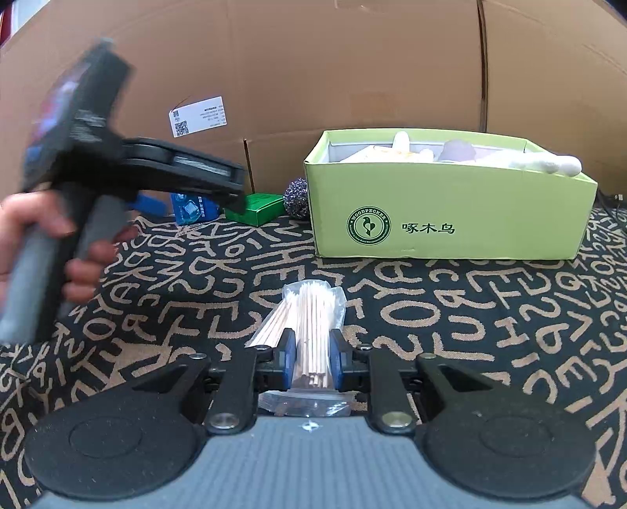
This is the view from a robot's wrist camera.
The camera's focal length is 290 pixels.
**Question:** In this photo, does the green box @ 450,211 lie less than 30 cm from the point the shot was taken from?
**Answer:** Yep.

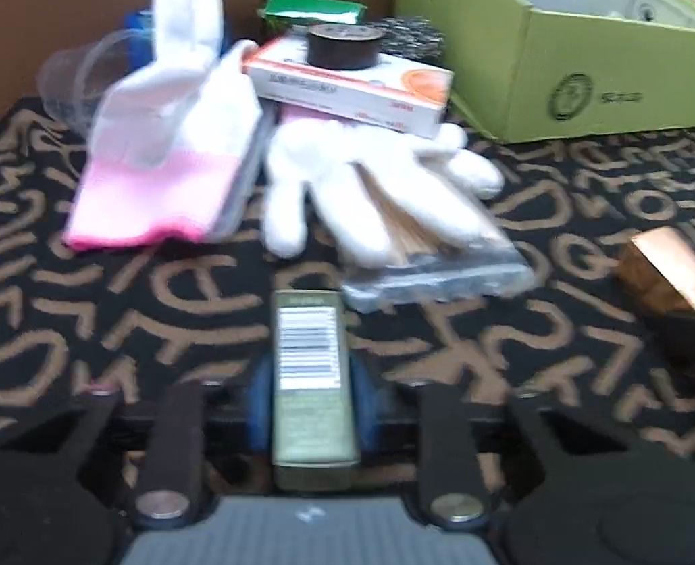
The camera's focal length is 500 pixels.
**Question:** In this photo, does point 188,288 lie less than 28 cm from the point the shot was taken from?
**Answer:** Yep.

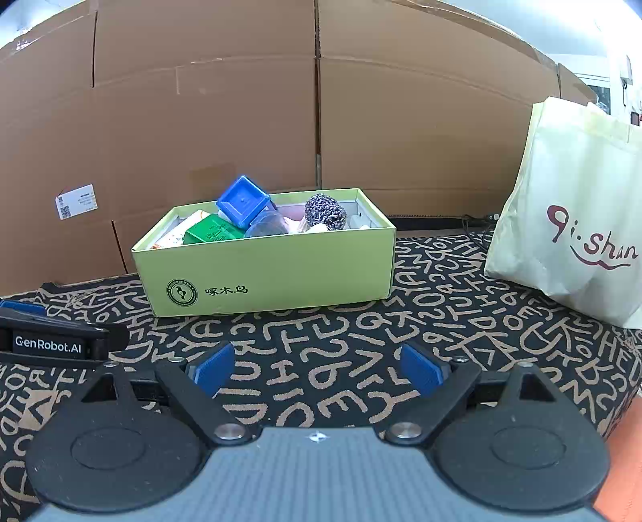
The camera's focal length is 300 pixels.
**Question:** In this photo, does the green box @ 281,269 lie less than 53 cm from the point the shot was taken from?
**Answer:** Yep.

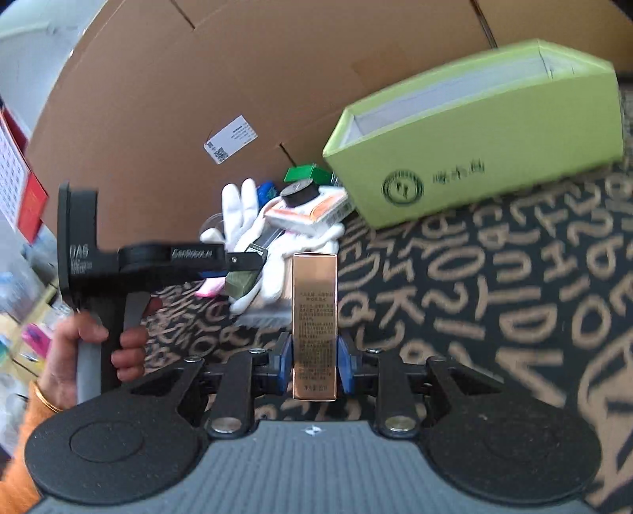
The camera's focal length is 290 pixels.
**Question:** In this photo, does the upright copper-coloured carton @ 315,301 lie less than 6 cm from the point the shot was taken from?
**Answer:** Nope.

